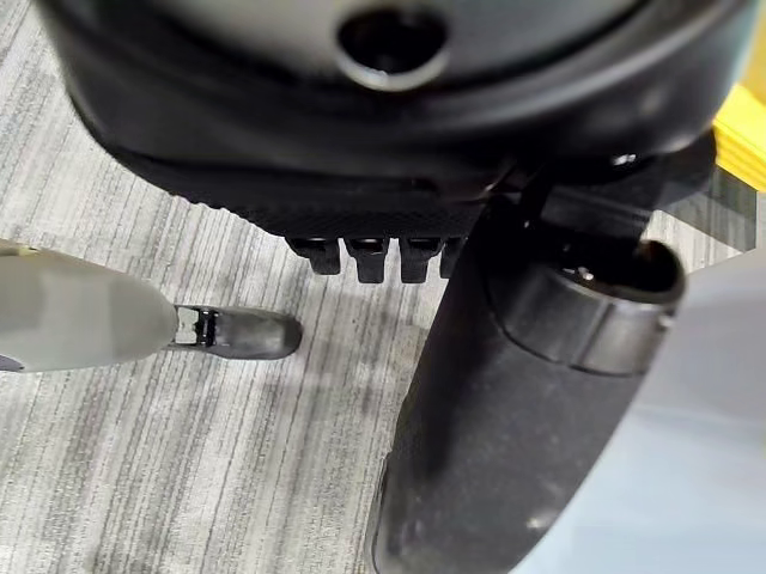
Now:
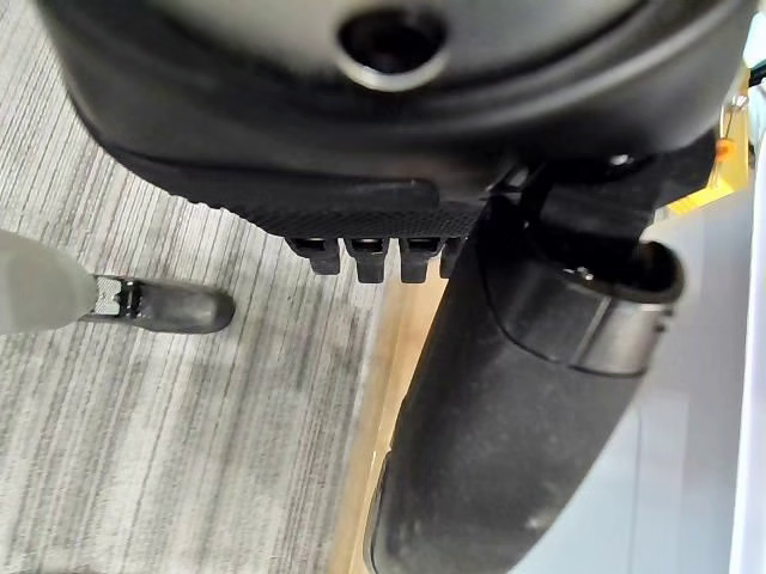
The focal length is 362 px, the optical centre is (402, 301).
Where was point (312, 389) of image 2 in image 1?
[378, 415]
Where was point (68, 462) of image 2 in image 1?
[146, 487]
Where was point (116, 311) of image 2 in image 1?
[194, 340]
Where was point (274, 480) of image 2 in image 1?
[341, 511]
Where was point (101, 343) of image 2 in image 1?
[179, 371]
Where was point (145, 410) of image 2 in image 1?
[218, 436]
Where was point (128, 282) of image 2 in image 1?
[204, 311]
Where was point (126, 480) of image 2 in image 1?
[199, 506]
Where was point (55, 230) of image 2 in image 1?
[139, 263]
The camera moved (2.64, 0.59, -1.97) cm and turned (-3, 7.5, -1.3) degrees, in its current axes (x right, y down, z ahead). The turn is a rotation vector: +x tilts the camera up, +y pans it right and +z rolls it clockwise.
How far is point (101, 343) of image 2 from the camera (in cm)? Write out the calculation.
Match in image 1: (179, 371)
Lens distortion: small
Corrected for the turn = (179, 371) rotated by (3, -7.5, 1.3) degrees = (108, 351)
Disparity in y = 351 - 343 = 8 px, too small to triangulate
Estimated depth ≈ 45.4 cm
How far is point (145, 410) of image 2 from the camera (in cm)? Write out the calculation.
Match in image 1: (218, 436)
Lens distortion: small
Corrected for the turn = (218, 436) rotated by (3, -7.5, 1.3) degrees = (155, 420)
Disparity in x = 155 - 145 = 10 px
Pixels from centre = 155 - 402 = -247 px
Depth = (focal length × move right - pixels from centre × move ahead) / disparity = (362 × 2.64 - (-247) × (-1.97)) / 10 = (955.68 - 486.59) / 10 = 469.09 / 10 = 46.9 cm
